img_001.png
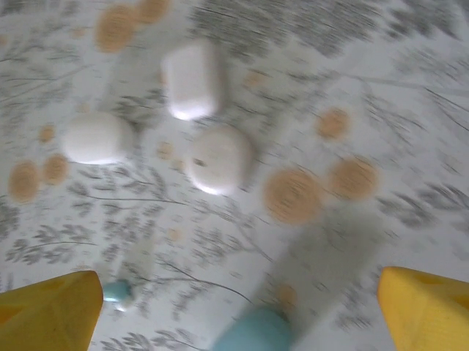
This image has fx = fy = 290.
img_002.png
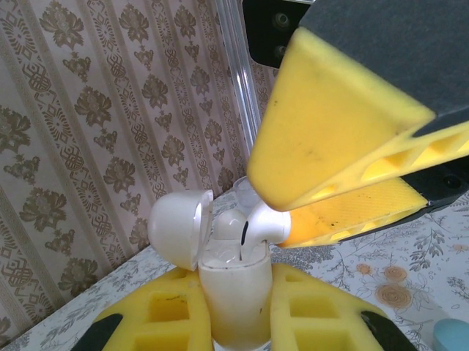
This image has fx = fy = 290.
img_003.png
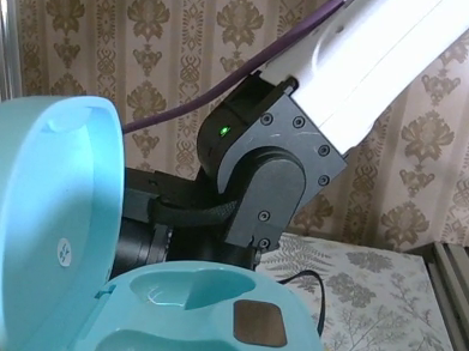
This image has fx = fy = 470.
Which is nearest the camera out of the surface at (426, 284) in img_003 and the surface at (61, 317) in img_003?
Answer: the surface at (61, 317) in img_003
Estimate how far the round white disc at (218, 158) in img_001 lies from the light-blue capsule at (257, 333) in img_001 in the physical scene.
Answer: ~4.3 in
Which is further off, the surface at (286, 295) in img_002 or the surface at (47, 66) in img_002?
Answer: the surface at (47, 66) in img_002
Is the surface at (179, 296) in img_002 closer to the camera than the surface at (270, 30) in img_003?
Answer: yes
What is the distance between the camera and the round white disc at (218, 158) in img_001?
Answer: ~7.6 in
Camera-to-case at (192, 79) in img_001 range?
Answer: ~8.0 in
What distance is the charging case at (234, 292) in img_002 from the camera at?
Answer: ~2.7 in
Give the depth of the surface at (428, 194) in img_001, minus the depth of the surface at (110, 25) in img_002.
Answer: -14.2 in
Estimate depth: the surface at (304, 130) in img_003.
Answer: ~9.9 in
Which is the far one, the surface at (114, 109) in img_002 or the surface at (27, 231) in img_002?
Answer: the surface at (114, 109) in img_002
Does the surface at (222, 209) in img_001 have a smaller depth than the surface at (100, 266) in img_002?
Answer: yes
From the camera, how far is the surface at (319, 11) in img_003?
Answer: ~10.7 in
